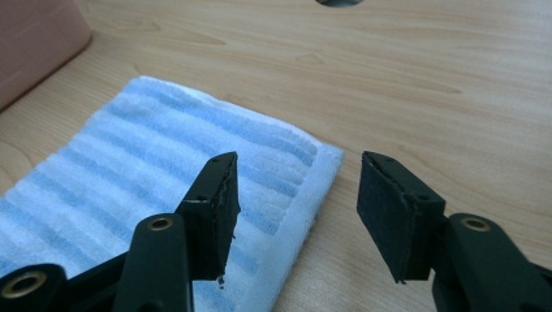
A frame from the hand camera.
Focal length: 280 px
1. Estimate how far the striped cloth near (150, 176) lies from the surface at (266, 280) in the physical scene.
around 8.0 cm
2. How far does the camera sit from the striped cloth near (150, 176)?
around 14.5 cm
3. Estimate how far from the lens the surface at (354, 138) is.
around 16.5 cm
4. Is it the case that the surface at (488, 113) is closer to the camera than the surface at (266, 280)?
no
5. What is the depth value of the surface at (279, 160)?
around 13.8 cm
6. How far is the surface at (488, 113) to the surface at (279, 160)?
around 13.0 cm
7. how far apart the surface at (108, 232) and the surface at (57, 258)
around 2.2 cm
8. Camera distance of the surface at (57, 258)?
around 12.3 cm
